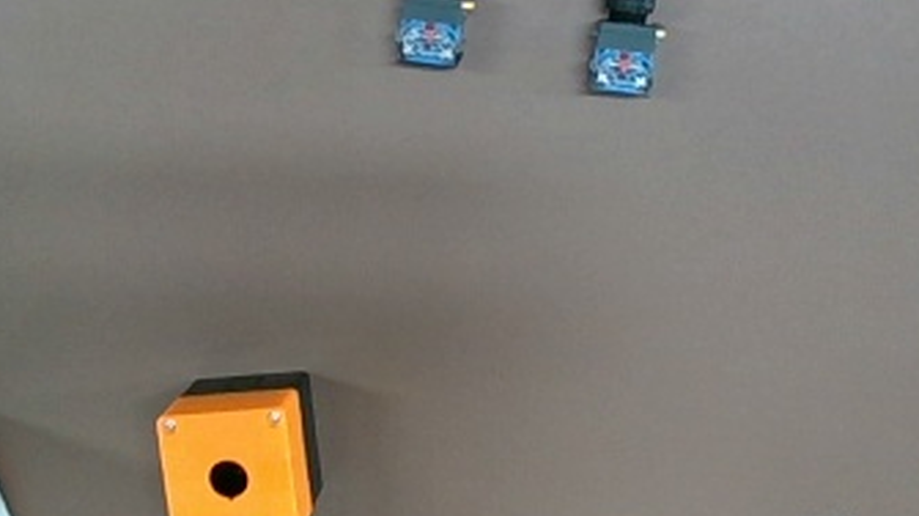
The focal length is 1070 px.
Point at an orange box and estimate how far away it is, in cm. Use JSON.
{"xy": [240, 459], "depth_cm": 59.1}
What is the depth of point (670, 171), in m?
0.631
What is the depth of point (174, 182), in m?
0.631
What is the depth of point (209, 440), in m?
0.590
